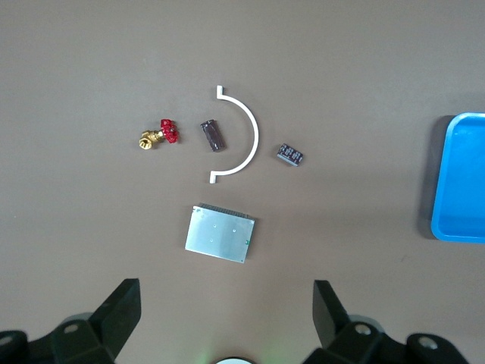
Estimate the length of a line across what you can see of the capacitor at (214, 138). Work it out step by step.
Actual size ≈ 6.7 cm
Opposite edges: (207, 120), (220, 151)
Size in pixels = sqrt((220 - 207)^2 + (151 - 120)^2) = 34 px
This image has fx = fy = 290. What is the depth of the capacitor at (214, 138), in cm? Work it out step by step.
Depth = focal length * actual size / size in pixels = 290 * 6.7 / 34 = 57.1 cm
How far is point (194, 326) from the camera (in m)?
0.698
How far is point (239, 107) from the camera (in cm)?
61.0
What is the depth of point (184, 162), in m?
0.633
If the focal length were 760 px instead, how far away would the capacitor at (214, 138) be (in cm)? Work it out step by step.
Depth = focal length * actual size / size in pixels = 760 * 6.7 / 34 = 149.8 cm
